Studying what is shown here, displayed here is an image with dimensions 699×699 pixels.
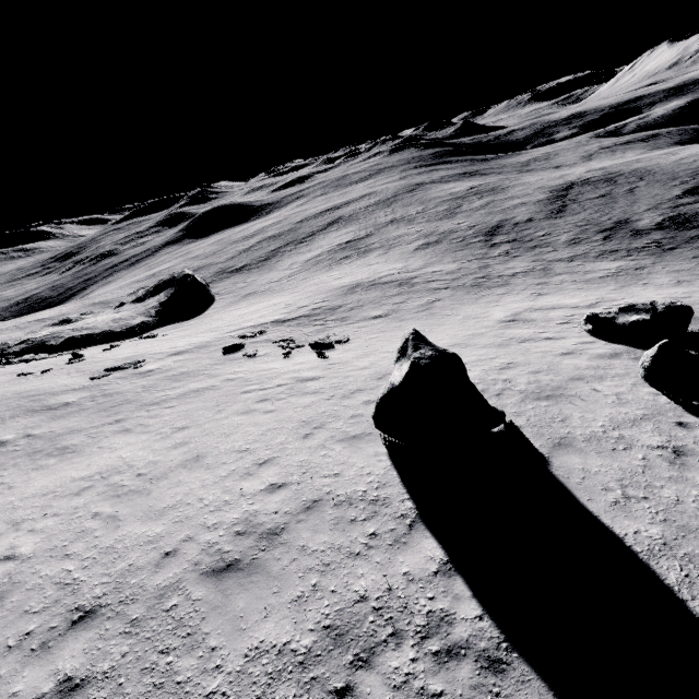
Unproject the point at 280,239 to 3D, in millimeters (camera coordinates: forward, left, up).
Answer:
(78000, 15478, 24497)

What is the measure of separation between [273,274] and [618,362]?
163ft

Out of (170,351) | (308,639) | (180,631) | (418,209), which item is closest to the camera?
(308,639)

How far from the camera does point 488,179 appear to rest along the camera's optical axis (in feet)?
251

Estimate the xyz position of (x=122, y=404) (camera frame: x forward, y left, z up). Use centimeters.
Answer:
(1423, 923, -225)

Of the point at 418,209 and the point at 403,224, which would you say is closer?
the point at 403,224

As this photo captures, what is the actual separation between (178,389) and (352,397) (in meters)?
8.14

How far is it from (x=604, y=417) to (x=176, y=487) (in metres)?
10.9

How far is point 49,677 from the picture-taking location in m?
5.09

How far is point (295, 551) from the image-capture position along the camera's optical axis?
6.40 m

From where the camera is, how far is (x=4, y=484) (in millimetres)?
9844

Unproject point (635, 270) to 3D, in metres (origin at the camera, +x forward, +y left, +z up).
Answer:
(25.05, -20.47, 5.67)

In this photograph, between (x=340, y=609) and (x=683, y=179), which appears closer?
(x=340, y=609)

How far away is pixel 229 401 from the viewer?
12828 millimetres

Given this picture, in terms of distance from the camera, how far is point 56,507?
8.55 metres

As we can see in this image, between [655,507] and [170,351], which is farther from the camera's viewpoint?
[170,351]

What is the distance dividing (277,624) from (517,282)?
26.1 meters

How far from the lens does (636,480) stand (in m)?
6.82

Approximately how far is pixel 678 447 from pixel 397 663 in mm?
7369

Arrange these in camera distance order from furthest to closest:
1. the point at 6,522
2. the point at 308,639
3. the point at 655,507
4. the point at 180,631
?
the point at 6,522 → the point at 655,507 → the point at 180,631 → the point at 308,639

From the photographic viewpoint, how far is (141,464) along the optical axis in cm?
968

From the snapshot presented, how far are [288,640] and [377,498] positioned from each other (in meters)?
2.85

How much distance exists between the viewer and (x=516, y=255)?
32688mm
